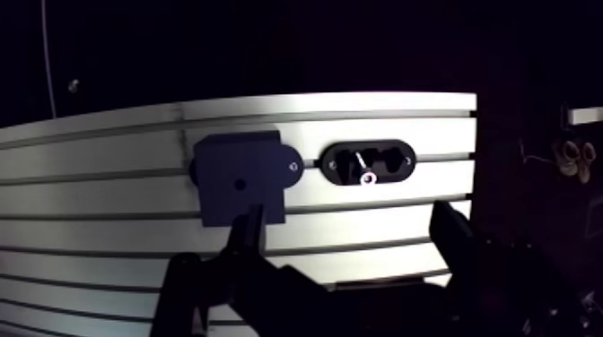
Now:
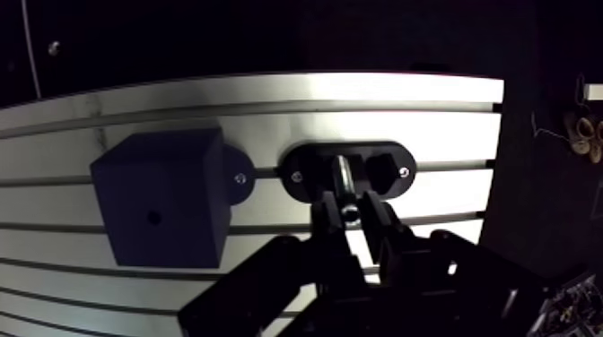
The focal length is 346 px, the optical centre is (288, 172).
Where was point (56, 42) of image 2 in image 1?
[75, 80]
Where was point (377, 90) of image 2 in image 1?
[386, 104]
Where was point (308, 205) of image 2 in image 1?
[340, 187]
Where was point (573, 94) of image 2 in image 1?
[559, 121]
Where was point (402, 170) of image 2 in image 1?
[406, 159]
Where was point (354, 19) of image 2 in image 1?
[354, 63]
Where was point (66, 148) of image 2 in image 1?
[148, 146]
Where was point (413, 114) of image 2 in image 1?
[411, 119]
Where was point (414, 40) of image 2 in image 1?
[408, 81]
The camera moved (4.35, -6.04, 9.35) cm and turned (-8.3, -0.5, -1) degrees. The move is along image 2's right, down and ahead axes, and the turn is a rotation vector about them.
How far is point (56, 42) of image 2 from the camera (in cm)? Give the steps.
Same point in image 1: (75, 80)
Lens distortion: too large to triangulate
Depth ~ 95.9 cm
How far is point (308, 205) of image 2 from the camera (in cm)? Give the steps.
Same point in image 1: (340, 187)
Lens distortion: small
Corrected for the turn = (340, 187) rotated by (8.3, 0.5, 1) degrees = (343, 138)
Disparity in y = 138 - 205 = -67 px
Pixels from centre = 138 - 172 = -34 px
Depth = (focal length * move down - pixels from centre * move ahead) / disparity = (346 * (-6.04) - (-34) * 9.35) / (-67) = (-2089.84 - (-317.9)) / (-67) = -1771.94 / (-67) = 26.4 cm
